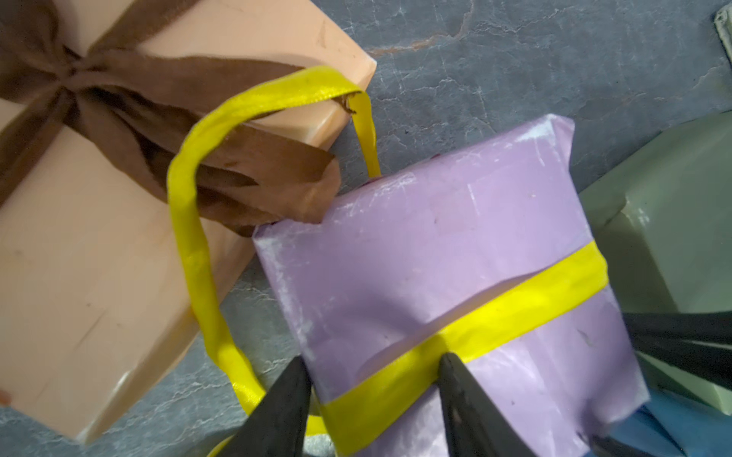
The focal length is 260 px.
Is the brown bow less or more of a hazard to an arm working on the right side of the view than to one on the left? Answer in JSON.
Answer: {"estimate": "less"}
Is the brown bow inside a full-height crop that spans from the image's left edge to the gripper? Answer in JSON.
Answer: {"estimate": "yes"}
